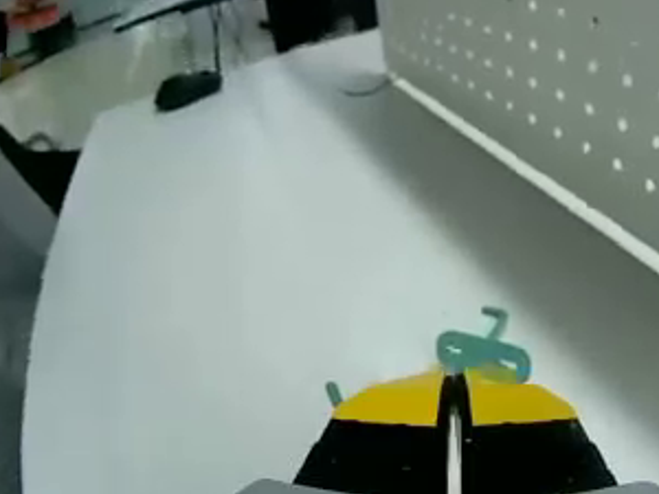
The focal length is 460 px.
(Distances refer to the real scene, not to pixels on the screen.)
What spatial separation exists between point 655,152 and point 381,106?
303 millimetres

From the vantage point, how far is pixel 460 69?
0.342 meters

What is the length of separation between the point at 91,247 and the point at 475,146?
1.088 ft

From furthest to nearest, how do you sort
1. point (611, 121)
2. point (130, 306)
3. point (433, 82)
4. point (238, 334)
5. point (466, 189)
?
point (433, 82)
point (466, 189)
point (130, 306)
point (238, 334)
point (611, 121)

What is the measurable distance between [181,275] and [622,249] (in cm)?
27.9

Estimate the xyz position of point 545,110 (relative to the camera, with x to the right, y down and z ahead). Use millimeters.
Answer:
(134, -84, 259)

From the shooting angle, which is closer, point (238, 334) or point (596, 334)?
point (596, 334)

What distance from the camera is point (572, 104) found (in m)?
0.232

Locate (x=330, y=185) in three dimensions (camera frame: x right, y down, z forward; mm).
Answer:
(1, -47, 356)

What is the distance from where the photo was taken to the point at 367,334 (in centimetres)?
23.8

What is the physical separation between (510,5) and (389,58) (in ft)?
0.791

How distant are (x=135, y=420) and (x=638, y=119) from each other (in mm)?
304

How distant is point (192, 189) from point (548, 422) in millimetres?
365

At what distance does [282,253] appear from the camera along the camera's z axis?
11.95 inches

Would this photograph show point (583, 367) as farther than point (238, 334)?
No

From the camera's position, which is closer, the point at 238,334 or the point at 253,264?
the point at 238,334

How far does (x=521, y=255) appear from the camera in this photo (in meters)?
0.252

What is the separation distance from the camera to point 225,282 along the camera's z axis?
0.962ft

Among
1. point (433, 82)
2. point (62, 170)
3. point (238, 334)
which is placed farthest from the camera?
point (62, 170)

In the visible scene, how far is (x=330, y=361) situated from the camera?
23.1cm

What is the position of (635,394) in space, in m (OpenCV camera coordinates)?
(0.128, 0.073, 0.168)

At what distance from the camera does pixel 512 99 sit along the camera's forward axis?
0.289 meters

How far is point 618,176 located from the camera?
0.219 meters
